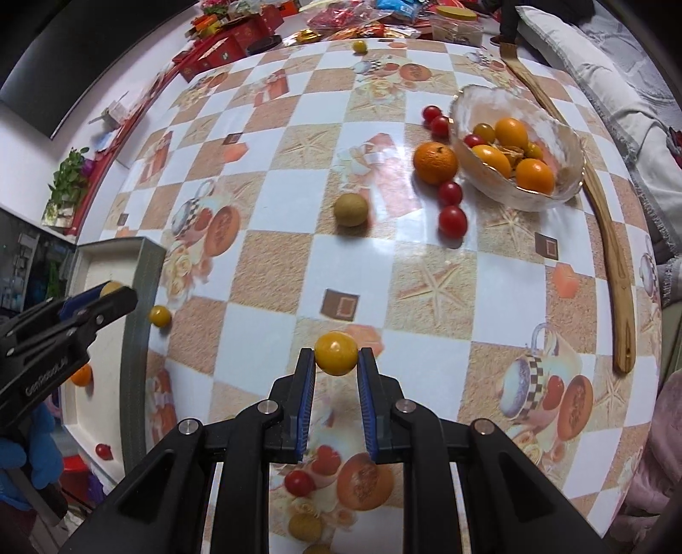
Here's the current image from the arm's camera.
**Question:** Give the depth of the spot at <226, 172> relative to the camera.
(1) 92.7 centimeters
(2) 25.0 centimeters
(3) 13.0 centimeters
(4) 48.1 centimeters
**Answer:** (2)

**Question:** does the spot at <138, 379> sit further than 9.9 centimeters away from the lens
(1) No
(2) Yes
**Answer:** (2)

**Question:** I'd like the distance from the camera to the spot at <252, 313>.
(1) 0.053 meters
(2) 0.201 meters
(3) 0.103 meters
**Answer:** (2)

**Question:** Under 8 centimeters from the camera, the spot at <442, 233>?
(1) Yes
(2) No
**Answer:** (2)

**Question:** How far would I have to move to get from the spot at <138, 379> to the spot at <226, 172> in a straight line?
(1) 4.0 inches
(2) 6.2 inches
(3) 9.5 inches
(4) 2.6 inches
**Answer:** (3)

